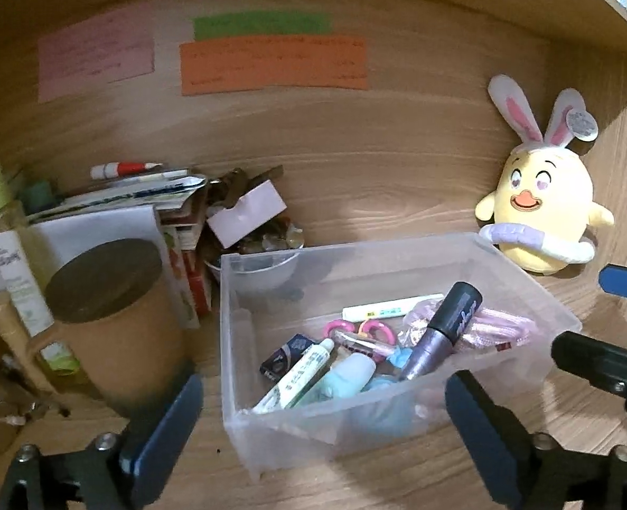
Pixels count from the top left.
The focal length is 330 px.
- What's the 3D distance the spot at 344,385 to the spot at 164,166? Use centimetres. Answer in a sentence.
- I get 28.4 cm.
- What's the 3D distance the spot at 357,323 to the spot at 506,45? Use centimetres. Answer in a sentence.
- I get 44.0 cm.
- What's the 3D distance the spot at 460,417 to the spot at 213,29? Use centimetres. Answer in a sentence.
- I get 37.5 cm.
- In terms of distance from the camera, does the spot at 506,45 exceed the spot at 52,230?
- yep
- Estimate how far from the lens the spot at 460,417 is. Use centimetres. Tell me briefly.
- 9.1 cm from the camera.
